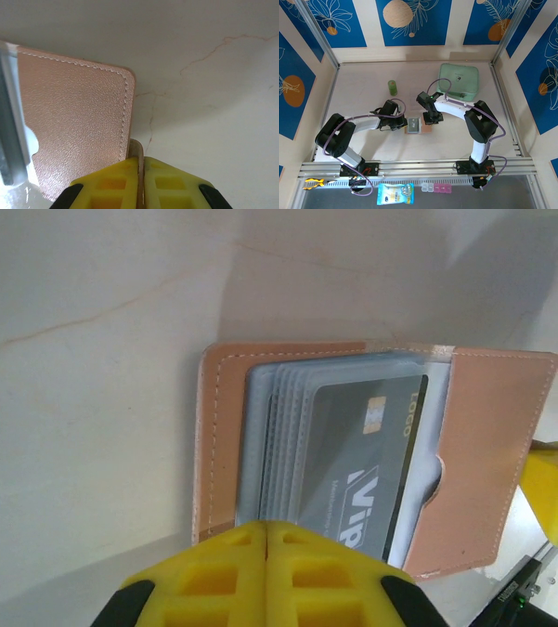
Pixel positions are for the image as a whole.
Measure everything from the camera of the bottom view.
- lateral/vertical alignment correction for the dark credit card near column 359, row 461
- right 1.0 inches and up 0.5 inches
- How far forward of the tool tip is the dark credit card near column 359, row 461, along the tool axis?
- 0.6 inches
